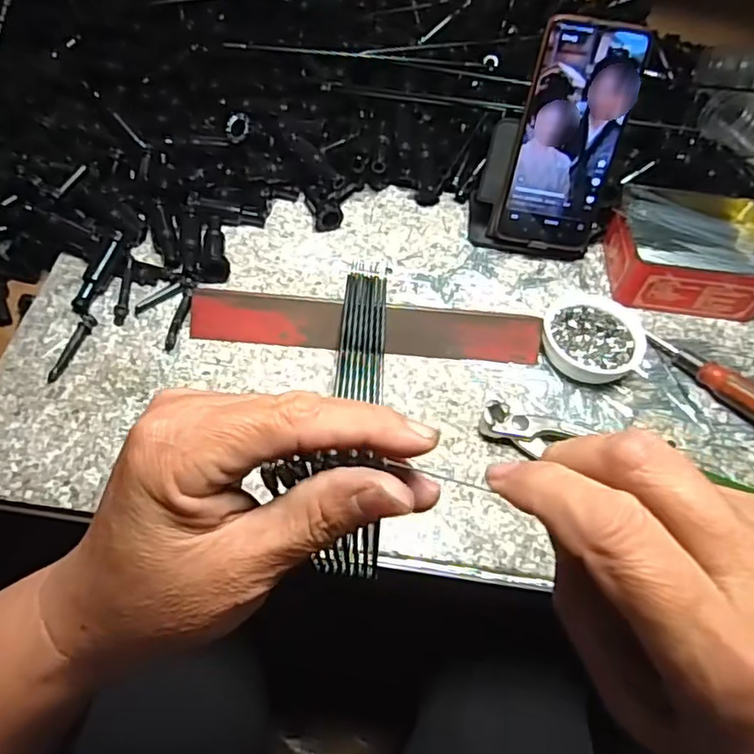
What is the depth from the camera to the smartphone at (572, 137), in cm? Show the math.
Edges: (603, 20), (537, 252)
Physical size parallel to the image plane ≈ 18.7 cm
Apparent size = sqrt((603 - 537)^2 + (252 - 20)^2) = 241 px
Focal length ≈ 620 px
Distance from the camera = focal length * physical size / apparent size = 620 * 18.7 / 241 = 48.1 cm
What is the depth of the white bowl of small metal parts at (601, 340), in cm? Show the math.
Edges: (541, 340), (646, 340)
Physical size parallel to the image plane ≈ 7.9 cm
Apparent size = 646 - 541 = 105 px
Distance from the camera = focal length * physical size / apparent size = 620 * 7.9 / 105 = 46.6 cm
